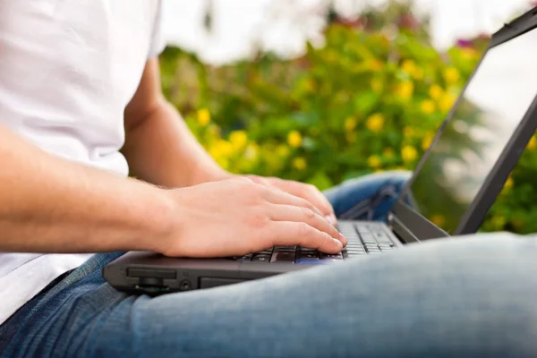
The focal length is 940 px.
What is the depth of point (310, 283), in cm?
68.7
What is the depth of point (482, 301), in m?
0.645
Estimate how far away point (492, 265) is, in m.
0.653
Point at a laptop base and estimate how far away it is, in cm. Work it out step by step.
Position in the image: (240, 267)
Opposite edges: (108, 280), (398, 240)
Size in pixels = sqrt((398 - 108)**2 + (280 - 240)**2) = 293 px
Physical size ~ 24.5 cm
Depth = focal length * physical size / size in pixels = 940 * 24.5 / 293 = 78.6 cm
